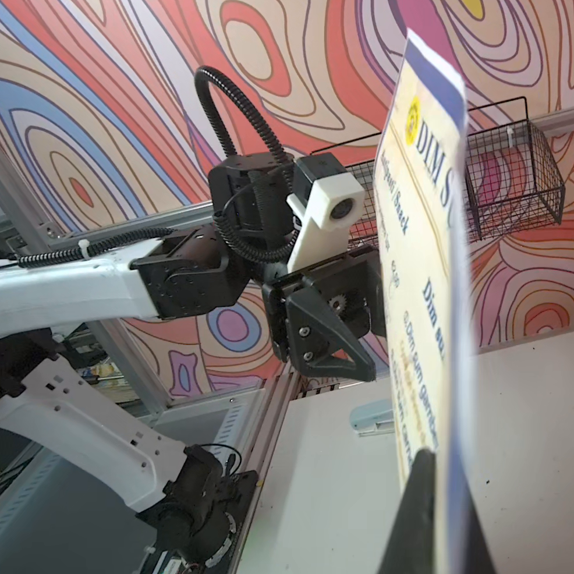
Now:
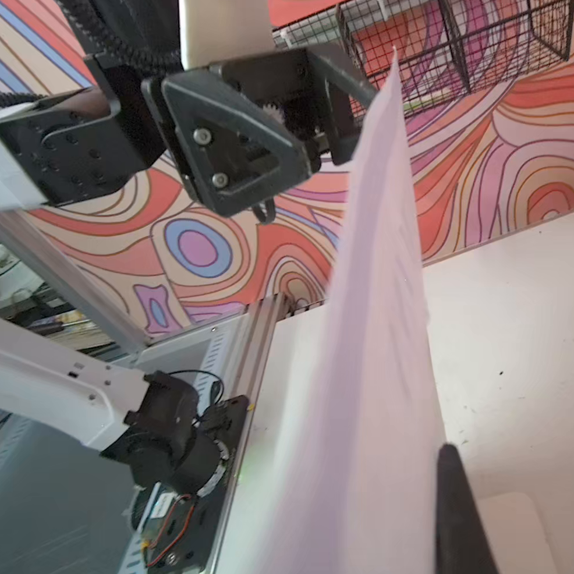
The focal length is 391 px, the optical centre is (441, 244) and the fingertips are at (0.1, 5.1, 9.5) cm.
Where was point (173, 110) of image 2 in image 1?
[289, 313]
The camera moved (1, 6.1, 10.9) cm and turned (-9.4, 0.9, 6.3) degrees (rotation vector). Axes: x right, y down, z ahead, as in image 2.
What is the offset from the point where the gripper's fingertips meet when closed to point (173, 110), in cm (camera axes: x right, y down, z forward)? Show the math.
Match in image 1: (289, 313)
Lens distortion: small, but non-square pixels can throw off triangulation
Depth by eye ~ 18.8 cm
Right of the camera ~ -12.9 cm
Down from the camera ~ -6.0 cm
From the fingertips = (right, down, depth) - fingertips = (-12.9, -6.0, 18.8) - (0.1, 5.1, 9.5) = (-13.0, -11.1, 9.3) cm
If I closed now, would that point be between the fingertips? no
